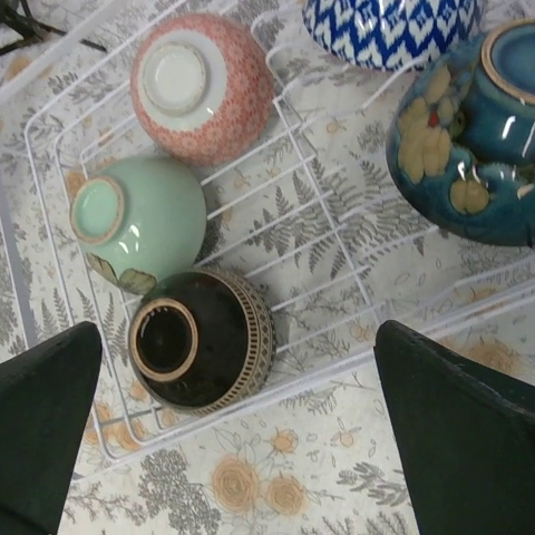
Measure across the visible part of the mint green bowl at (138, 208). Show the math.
True size ≈ 10.4 cm
Opposite edges: (83, 253), (200, 187)
Size in the image = √((200 − 83)² + (253 − 187)²) = 134 px
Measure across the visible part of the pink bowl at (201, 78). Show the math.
True size ≈ 10.3 cm
Opposite edges: (135, 109), (267, 69)
Size in the image = √((267 − 135)² + (109 − 69)²) = 138 px
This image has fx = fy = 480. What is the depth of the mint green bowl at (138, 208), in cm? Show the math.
Distance from the camera = focal length × true size ÷ size in the image = 480 × 10.4 ÷ 134 = 37.3 cm
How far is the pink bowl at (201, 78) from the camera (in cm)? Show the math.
Distance from the camera = focal length × true size ÷ size in the image = 480 × 10.3 ÷ 138 = 35.8 cm
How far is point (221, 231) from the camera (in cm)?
41.1
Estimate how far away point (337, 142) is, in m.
0.38
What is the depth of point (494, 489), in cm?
8.0
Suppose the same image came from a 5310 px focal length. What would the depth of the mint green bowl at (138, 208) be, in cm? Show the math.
Distance from the camera = focal length × true size ÷ size in the image = 5310 × 10.4 ÷ 134 = 412.1 cm
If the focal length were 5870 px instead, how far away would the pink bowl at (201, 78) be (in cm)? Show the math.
Distance from the camera = focal length × true size ÷ size in the image = 5870 × 10.3 ÷ 138 = 438.1 cm
